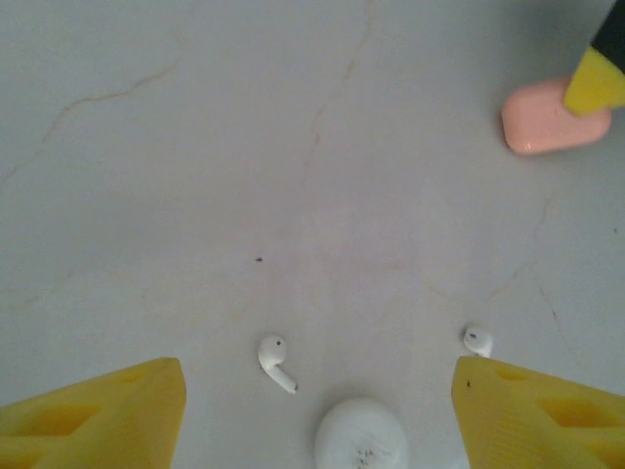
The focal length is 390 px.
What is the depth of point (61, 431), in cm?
6.9
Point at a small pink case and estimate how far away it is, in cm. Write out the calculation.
Pixel: (539, 126)
Edge pixels: (548, 81), (562, 147)
Apparent size = sqrt((562 - 548)**2 + (147 - 81)**2) = 67 px
Real size ~ 4.5 cm
Distance = focal length * real size / apparent size = 390 * 4.5 / 67 = 26.2 cm
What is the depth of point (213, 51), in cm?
26.0
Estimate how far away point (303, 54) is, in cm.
26.8
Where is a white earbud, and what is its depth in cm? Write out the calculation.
Pixel: (271, 351)
Edge pixels: (267, 336), (281, 386)
Apparent size = sqrt((281 - 267)**2 + (386 - 336)**2) = 52 px
Real size ~ 2.8 cm
Distance = focal length * real size / apparent size = 390 * 2.8 / 52 = 21.0 cm
